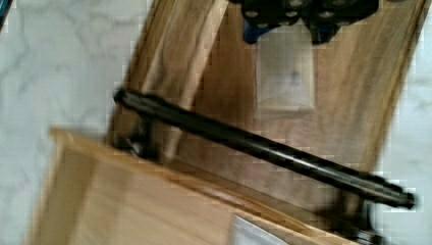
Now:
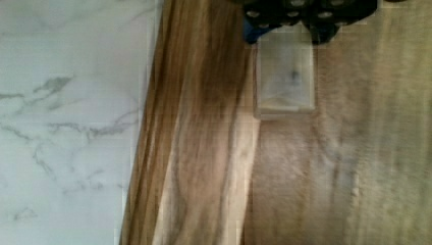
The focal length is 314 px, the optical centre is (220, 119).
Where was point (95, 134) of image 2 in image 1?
[117, 26]
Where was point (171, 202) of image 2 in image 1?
[157, 69]
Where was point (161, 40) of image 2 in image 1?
out of view
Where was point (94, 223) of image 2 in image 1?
[107, 80]
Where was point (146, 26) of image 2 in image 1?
out of view
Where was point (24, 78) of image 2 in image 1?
out of view
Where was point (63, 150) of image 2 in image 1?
[95, 33]
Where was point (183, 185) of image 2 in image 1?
[167, 59]
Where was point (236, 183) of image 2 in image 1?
[199, 63]
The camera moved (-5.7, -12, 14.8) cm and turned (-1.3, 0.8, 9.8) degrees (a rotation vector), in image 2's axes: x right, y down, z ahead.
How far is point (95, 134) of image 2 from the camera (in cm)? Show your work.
In image 1: (117, 26)
Lens distortion: small
With the camera's turn undone = (117, 26) rotated by (1.3, -0.8, -9.8) degrees = (96, 37)
Shift in y = 37 − 134 = -97 px
Pixels from centre = 37 − 119 = -82 px
Depth = (focal length × move down − pixels from centre × move ahead) / shift = (314 × (-12) − (-82) × 14.8) / (-97) = (-3768 − (-1213.6)) / (-97) = -2554.4 / (-97) = 26.3 cm
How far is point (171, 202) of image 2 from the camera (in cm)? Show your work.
In image 1: (157, 69)
Lens distortion: small
With the camera's turn undone = (157, 69) rotated by (1.3, -0.8, -9.8) degrees = (144, 73)
Shift in y = 73 − 202 = -129 px
Pixels from centre = 73 − 119 = -46 px
Depth = (focal length × move down − pixels from centre × move ahead) / shift = (314 × (-12) − (-46) × 14.8) / (-129) = (-3768 − (-680.8)) / (-129) = -3087.2 / (-129) = 23.9 cm
